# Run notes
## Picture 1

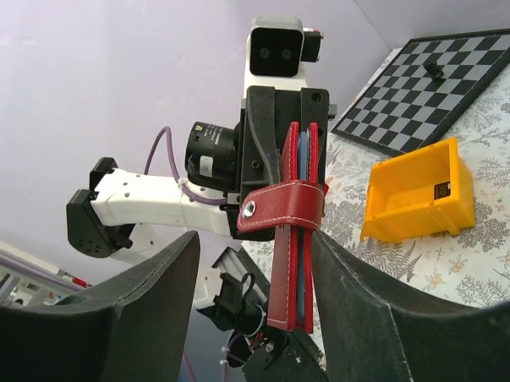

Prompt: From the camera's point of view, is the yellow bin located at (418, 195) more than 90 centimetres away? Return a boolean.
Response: False

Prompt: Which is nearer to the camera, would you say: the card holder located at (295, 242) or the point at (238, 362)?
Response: card holder located at (295, 242)

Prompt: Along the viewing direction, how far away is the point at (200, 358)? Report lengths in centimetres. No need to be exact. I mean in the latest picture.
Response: 76

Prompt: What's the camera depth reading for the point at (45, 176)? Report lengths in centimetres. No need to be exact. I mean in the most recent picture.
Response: 76

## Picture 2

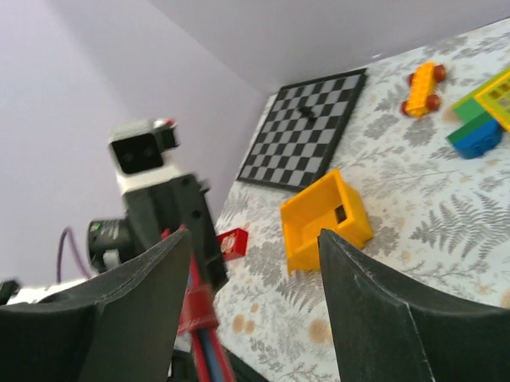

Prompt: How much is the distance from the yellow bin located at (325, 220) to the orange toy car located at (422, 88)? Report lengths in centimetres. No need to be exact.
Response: 29

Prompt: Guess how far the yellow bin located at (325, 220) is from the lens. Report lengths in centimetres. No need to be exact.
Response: 65

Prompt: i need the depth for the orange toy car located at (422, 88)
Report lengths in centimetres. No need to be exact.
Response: 58

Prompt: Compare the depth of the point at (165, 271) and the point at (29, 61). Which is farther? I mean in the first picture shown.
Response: point at (29, 61)

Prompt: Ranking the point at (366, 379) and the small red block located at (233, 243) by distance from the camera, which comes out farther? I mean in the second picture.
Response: small red block located at (233, 243)

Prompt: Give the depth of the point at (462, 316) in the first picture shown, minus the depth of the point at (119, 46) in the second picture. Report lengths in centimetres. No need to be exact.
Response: -79

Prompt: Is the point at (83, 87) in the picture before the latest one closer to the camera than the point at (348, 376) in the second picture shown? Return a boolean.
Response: False

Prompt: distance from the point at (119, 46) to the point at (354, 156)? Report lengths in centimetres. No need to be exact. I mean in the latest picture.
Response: 64

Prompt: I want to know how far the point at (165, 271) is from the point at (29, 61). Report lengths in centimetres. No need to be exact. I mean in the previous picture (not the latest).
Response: 81

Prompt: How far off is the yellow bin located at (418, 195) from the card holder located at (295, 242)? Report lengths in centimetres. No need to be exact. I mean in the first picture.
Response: 49

